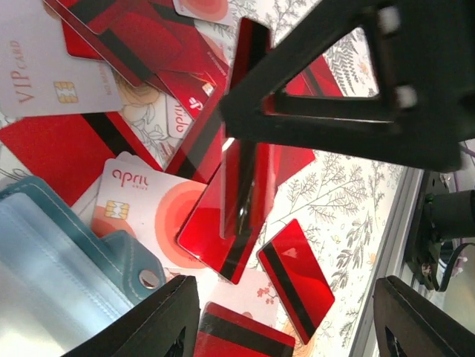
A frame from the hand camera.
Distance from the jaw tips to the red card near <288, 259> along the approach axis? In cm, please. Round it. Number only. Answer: 13
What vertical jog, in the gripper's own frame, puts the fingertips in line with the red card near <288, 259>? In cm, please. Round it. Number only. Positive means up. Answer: -9
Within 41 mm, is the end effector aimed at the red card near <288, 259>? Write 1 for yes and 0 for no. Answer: 0
